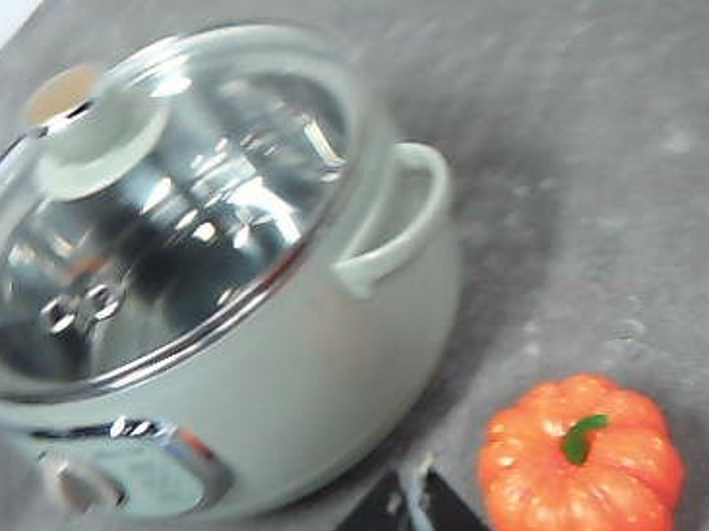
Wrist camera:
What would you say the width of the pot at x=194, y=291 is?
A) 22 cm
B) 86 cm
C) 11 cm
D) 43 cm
A

